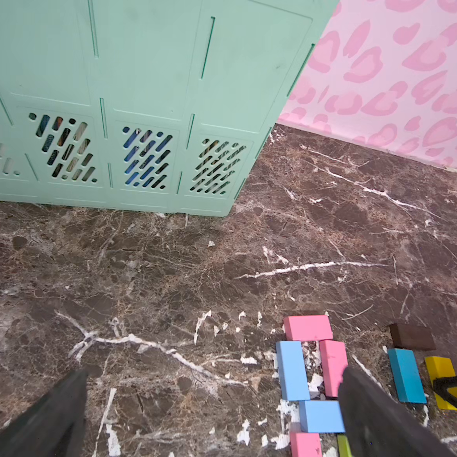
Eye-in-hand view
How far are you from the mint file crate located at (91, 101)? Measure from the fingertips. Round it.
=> About 23 cm from the mint file crate located at (91, 101).
